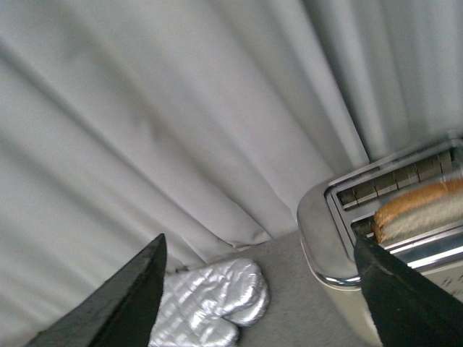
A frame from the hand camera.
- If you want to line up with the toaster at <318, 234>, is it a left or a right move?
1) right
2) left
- 1)
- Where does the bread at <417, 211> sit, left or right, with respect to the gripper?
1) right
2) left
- 1)
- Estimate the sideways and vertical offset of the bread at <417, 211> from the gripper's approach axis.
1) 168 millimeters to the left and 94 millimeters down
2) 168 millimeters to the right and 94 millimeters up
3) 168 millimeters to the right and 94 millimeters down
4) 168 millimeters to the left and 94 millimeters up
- 3)
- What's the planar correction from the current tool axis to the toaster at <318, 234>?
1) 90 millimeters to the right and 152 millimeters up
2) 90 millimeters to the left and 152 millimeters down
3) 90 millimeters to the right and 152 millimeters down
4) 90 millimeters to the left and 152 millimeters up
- 3)
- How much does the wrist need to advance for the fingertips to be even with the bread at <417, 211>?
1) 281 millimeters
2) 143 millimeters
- 2)
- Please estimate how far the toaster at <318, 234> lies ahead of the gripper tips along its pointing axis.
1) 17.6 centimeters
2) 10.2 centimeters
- 1)
